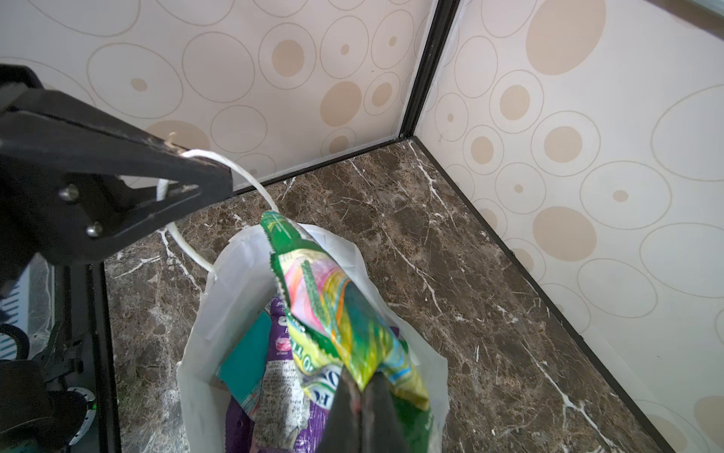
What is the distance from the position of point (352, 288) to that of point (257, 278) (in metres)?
0.174

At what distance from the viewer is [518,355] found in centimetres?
45.5

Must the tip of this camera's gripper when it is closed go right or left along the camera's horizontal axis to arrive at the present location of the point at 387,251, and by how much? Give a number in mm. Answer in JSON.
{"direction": "right", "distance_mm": 53}

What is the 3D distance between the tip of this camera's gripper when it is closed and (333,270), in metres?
0.037

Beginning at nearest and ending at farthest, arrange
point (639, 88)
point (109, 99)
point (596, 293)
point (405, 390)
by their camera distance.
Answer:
point (405, 390) → point (639, 88) → point (109, 99) → point (596, 293)

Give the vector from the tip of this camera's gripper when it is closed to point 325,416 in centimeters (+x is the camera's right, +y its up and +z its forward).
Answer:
(-2.8, -9.1, 10.5)

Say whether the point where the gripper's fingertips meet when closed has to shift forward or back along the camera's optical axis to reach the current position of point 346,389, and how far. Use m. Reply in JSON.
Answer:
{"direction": "back", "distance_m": 0.019}

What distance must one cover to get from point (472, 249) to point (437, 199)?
0.136 meters

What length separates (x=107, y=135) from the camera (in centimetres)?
11.3

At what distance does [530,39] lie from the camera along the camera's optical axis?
16.53 inches

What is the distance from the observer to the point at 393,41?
525 millimetres

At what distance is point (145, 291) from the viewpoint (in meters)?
0.426

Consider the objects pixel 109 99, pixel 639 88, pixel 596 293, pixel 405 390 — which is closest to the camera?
pixel 405 390

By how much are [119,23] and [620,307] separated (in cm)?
84.5

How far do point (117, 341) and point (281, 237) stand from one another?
46.0 centimetres

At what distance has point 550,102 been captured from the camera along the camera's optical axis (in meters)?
0.428

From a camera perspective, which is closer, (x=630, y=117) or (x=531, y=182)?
(x=630, y=117)

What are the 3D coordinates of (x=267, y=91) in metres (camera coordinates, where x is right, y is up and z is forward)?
(-0.174, 0.228, 0.470)

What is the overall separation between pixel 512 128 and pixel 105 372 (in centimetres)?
77.7

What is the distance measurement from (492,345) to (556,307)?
0.187m

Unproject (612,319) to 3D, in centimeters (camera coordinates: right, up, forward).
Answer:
(45.4, -16.2, 45.8)

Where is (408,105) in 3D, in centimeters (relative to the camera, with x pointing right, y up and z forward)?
(12.7, 29.6, 68.1)

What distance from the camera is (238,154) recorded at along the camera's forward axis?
0.541m

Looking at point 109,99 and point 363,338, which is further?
point 109,99

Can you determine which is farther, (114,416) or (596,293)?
(596,293)

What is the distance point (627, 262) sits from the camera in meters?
0.411

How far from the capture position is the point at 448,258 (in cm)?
53.3
